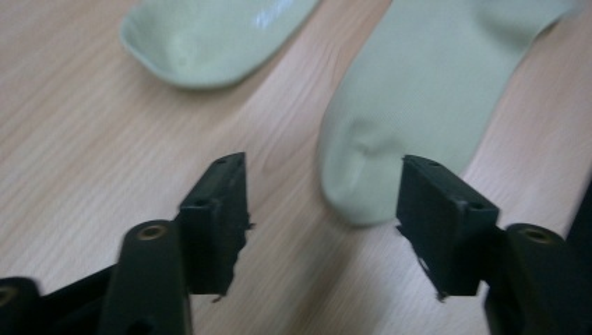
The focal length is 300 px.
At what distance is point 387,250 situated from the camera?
130 mm

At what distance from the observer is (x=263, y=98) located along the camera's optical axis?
157mm

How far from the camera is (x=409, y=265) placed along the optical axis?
12.7 centimetres

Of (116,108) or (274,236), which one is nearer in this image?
(274,236)

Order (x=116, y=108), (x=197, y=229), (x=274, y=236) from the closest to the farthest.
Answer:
(x=197, y=229), (x=274, y=236), (x=116, y=108)

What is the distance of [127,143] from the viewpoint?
0.489 feet

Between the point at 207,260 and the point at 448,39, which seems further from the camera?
the point at 448,39

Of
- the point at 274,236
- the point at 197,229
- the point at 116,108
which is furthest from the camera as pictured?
the point at 116,108

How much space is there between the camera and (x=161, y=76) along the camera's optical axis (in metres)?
0.154

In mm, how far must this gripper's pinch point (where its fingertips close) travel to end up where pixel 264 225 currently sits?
38

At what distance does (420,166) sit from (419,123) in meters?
0.062

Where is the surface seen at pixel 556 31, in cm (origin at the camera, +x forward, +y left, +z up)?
(17.1, -14.9, 7.7)

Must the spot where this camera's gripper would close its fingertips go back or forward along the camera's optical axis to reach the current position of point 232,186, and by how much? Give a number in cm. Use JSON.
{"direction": "back", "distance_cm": 3.0}

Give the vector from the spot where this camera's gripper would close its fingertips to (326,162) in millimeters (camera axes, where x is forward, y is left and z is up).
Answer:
(25, -4, 9)

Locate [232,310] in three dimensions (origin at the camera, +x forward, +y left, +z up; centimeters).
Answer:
(12.2, 2.5, -5.8)

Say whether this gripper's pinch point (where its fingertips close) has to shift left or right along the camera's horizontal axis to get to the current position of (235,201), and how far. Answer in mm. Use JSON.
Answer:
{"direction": "left", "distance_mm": 28}

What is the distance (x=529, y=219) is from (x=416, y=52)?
9.9 centimetres

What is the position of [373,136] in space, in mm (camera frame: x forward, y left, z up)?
(140, -36, 14)

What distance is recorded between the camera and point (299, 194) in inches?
5.47

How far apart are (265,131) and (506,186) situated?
0.116m

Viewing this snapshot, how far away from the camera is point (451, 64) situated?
0.518 ft

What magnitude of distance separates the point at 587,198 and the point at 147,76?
22.4cm

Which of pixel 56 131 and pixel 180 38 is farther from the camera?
pixel 180 38

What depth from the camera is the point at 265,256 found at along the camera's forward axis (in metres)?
0.130

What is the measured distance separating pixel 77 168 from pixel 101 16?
9.6 cm

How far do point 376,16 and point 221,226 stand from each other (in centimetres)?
15.9

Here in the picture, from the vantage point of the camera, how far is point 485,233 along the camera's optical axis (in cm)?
7.1
